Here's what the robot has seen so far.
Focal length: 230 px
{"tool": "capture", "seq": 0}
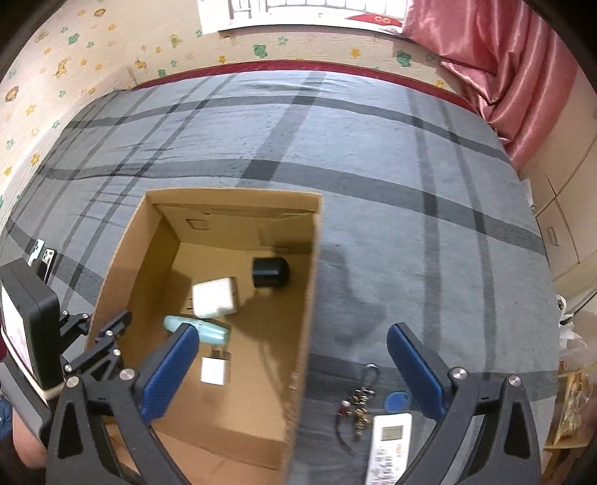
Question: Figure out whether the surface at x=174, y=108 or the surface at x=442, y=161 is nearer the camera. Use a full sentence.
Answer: Depth-wise, of the surface at x=442, y=161 and the surface at x=174, y=108, the nearer is the surface at x=442, y=161.

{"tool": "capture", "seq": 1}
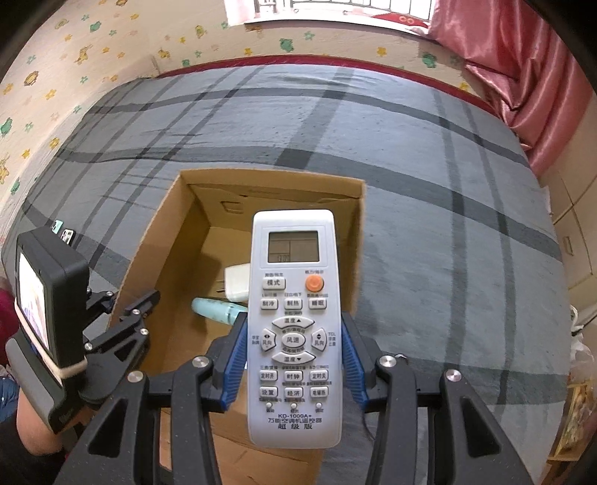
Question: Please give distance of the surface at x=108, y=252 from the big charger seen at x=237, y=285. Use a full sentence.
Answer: As the crow flies, the surface at x=108, y=252 to the big charger seen at x=237, y=285 is 30.0 cm.

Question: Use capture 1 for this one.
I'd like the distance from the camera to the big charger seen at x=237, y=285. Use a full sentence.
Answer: The picture puts the big charger seen at x=237, y=285 at a depth of 25.9 cm.

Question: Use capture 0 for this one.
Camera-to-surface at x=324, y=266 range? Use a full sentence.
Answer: From where the picture was taken, the surface at x=324, y=266 is about 29.8 cm away.

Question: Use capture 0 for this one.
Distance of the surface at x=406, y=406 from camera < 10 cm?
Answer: Nope.

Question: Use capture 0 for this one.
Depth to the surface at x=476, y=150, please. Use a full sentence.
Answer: The surface at x=476, y=150 lies at roughly 42.3 cm from the camera.

